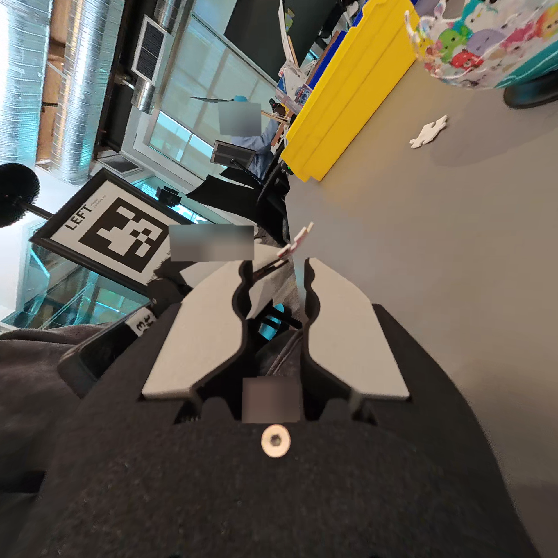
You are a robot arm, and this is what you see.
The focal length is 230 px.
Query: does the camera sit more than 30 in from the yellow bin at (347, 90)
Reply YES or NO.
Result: NO
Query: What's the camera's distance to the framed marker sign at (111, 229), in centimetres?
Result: 59.1 cm
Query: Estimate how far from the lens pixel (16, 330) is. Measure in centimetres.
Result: 35.6 cm
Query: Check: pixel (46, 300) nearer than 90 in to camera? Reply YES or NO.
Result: NO
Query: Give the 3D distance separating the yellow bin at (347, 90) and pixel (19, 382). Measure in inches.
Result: 25.1 in
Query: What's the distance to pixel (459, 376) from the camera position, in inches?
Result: 4.8 in
